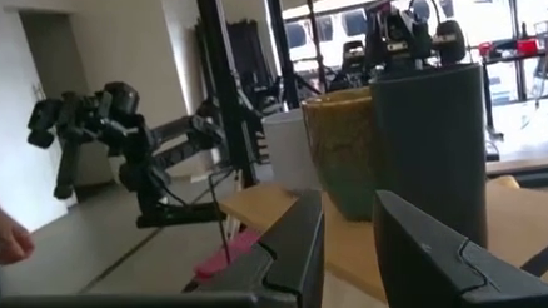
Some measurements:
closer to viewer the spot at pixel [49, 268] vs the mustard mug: The mustard mug.
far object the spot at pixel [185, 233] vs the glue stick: Not in the image.
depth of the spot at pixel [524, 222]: 0.28 m.
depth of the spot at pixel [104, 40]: 4.86 m.
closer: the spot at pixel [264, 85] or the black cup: The black cup.
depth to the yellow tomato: No yellow tomato visible.
